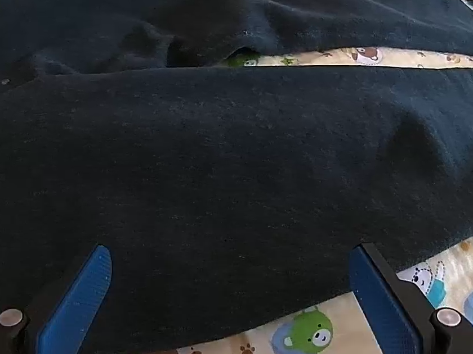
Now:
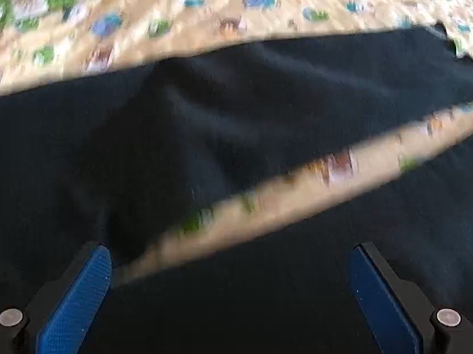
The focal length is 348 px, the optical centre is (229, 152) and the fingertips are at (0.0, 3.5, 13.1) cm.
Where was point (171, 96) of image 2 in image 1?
out of view
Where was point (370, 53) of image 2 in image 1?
[408, 0]
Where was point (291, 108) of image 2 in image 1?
[335, 8]
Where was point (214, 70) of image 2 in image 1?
out of view
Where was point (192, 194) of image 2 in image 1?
[246, 37]
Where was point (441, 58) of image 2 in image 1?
[469, 21]
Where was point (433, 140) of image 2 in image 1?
[450, 63]
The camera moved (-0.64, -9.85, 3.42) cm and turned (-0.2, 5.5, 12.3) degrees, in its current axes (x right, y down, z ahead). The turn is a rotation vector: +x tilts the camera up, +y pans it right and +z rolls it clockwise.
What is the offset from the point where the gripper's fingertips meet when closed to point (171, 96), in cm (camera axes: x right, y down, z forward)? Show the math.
Match in image 1: out of view, so can't triangulate
Depth by eye ≈ 23.1 cm
Right of the camera = (x - centre x) × depth / focal length = (171 - 229) × 23.1 / 348 = -3.9 cm
Down from the camera = (y - centre y) × depth / focal length = (96 - 152) × 23.1 / 348 = -3.7 cm
Offset = (right, down, depth) - fingertips = (-3.9, -3.7, 23.1) - (0.0, 3.5, 13.1) = (-3.9, -7.2, 10.0) cm
Would closing now pinch that exact spot? no
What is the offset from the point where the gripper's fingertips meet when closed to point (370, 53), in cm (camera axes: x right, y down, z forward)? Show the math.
Match in image 1: (408, 0)
Lens distortion: too large to triangulate
Depth by eye ≈ 26.0 cm
Right of the camera ≈ 11.6 cm
Down from the camera ≈ -8.1 cm
Offset = (right, down, depth) - fingertips = (11.6, -8.1, 26.0) - (0.0, 3.5, 13.1) = (11.6, -11.6, 12.9) cm
Would closing now pinch that exact spot? no
